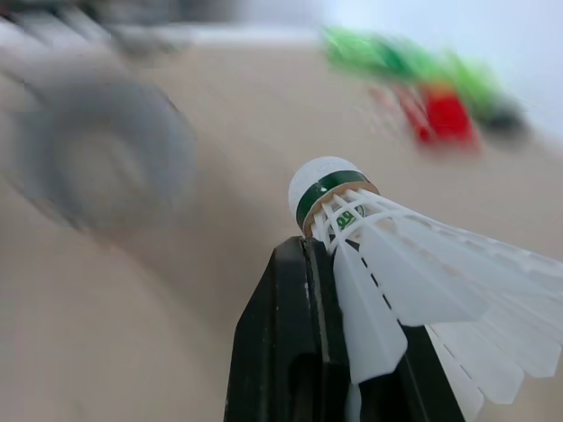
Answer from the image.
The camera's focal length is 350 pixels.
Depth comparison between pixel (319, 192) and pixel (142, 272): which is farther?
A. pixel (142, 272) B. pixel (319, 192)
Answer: A
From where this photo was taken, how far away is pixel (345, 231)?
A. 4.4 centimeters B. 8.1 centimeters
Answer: B
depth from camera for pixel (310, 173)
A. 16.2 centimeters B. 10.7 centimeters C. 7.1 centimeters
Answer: B
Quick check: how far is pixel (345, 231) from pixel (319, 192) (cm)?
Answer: 2.0 centimeters
